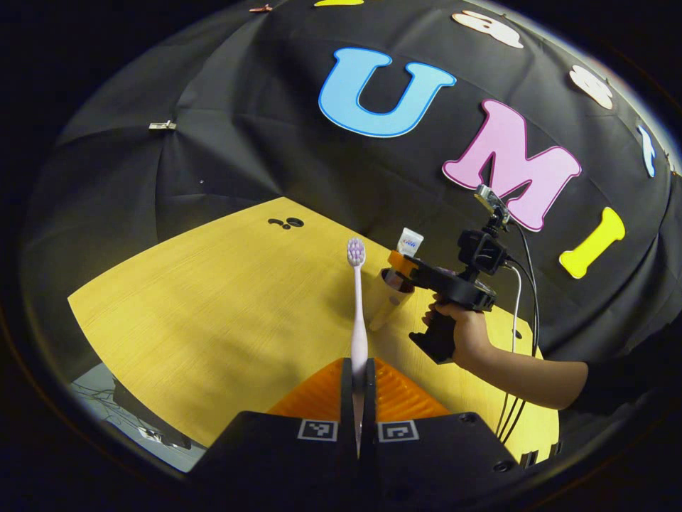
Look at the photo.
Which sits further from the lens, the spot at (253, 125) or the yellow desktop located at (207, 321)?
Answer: spot at (253, 125)
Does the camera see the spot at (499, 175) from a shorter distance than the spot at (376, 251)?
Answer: yep
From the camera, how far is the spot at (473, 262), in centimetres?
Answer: 25.4
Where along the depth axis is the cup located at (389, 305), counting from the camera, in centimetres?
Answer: 38.0
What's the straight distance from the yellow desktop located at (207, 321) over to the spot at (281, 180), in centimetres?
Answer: 57.6
